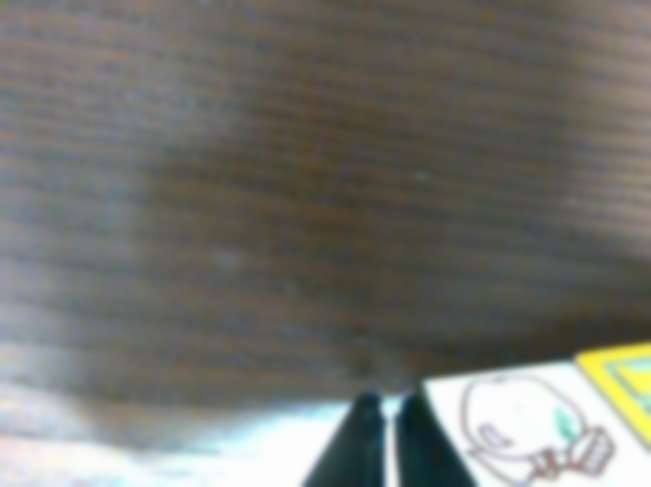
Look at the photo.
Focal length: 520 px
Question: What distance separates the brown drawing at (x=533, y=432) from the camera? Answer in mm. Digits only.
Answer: 80

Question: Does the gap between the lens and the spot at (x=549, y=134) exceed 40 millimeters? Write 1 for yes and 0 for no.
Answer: 1

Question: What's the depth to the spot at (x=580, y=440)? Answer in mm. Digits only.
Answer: 78

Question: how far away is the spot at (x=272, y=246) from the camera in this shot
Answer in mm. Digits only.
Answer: 98

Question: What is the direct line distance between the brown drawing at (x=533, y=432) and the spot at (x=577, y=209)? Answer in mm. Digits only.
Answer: 45

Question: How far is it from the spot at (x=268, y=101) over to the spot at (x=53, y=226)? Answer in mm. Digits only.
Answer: 43

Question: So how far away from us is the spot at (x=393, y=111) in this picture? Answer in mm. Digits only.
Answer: 94

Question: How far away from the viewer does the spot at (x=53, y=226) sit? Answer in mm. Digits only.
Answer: 96

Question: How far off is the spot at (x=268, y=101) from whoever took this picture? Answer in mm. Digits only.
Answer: 93

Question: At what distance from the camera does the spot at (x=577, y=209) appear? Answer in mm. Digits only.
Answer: 99

